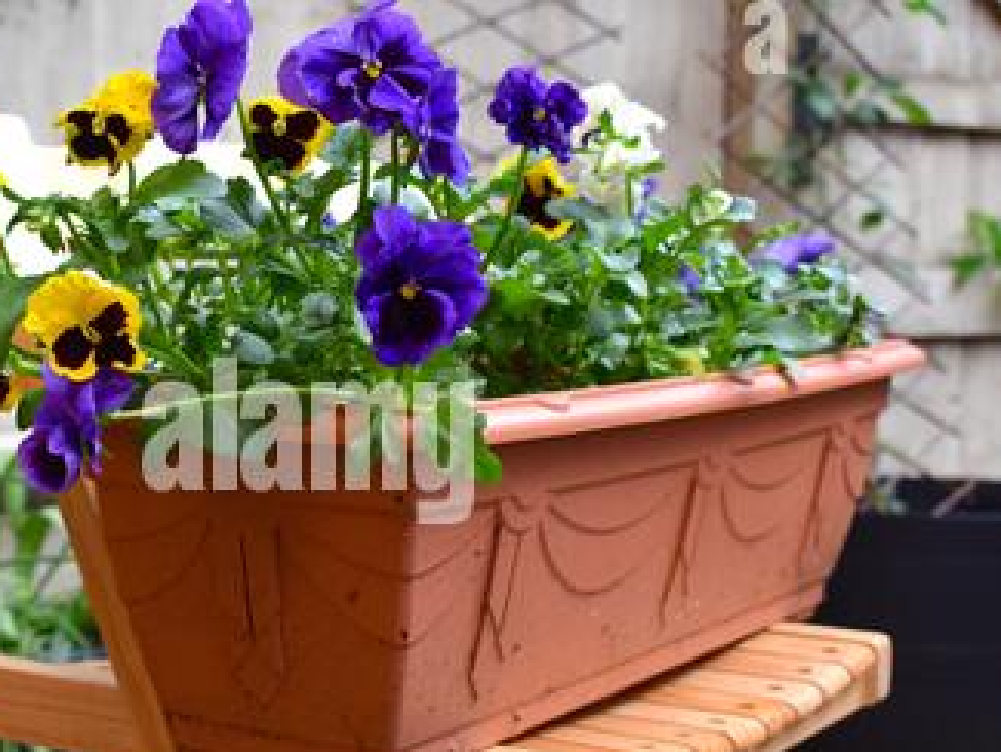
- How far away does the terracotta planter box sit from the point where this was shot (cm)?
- 135 centimeters
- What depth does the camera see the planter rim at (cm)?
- 145 centimeters
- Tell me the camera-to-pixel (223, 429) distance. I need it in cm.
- 125 centimeters
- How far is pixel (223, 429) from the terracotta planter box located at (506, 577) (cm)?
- 18 centimeters
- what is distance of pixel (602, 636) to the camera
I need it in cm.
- 146 centimeters
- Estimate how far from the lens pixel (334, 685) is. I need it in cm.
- 130 centimeters
